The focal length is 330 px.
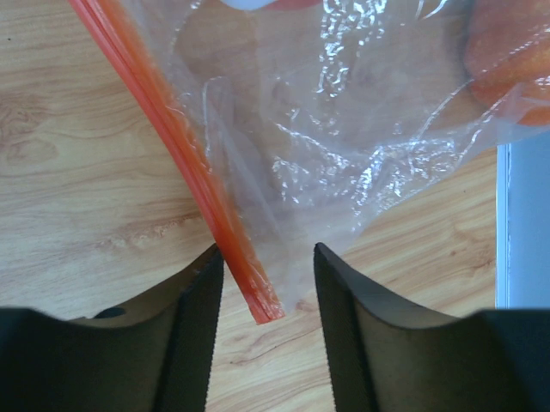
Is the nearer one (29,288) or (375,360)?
(375,360)

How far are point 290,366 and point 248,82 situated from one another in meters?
0.156

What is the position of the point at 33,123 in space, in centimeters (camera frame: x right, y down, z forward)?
(-9.1, -3.1, 12.6)

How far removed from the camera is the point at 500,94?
17.1 centimetres

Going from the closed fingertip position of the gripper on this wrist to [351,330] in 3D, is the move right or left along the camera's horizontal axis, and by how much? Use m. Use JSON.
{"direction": "right", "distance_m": 0.020}

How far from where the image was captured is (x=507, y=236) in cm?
22.6

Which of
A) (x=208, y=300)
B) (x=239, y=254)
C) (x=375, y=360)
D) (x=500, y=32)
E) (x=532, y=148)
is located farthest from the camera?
(x=532, y=148)

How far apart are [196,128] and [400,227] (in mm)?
126

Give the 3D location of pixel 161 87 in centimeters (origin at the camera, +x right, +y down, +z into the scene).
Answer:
(-4.2, -4.4, 12.6)

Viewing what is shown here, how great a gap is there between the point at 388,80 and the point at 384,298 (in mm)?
118

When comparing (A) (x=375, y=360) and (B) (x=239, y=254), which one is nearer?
(A) (x=375, y=360)

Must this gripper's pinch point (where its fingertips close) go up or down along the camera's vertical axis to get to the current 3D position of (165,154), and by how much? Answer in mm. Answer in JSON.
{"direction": "up", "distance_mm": 42}

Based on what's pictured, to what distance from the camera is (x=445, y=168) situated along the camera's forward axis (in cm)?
18.5

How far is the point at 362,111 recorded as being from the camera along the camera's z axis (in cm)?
16.1

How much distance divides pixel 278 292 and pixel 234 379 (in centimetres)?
5.7

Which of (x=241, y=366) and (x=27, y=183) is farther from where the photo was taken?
(x=241, y=366)

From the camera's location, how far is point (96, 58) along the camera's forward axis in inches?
4.98

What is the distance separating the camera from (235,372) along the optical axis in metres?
0.182

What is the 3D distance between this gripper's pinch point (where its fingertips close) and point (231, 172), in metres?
0.039

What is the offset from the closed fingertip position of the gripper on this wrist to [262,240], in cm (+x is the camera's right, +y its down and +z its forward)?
(-0.3, -0.3, 1.4)

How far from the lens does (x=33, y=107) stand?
0.125 metres

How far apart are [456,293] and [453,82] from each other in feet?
0.443

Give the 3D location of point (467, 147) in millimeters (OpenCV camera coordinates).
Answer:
(109, -32, 183)

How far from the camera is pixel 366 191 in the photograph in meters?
0.172

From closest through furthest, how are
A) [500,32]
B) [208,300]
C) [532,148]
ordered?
[208,300], [500,32], [532,148]

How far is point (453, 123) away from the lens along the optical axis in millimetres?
176

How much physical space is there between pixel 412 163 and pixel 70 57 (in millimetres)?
162
